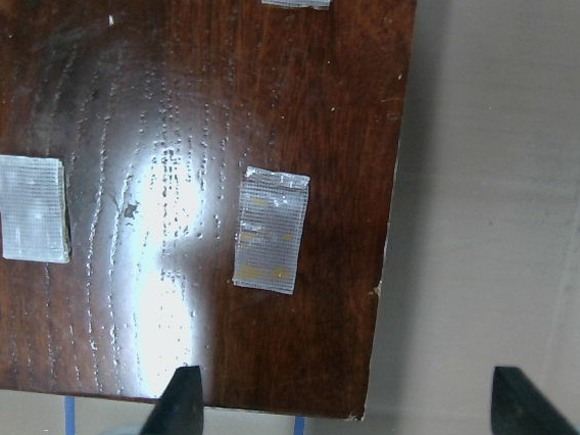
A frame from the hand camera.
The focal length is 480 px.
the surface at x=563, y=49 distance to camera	390 millimeters
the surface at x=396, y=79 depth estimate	216 millimeters
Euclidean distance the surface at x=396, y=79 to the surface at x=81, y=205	161 millimeters
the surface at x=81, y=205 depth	234 millimeters
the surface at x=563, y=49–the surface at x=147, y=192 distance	357 millimeters
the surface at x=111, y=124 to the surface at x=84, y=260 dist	69 millimeters
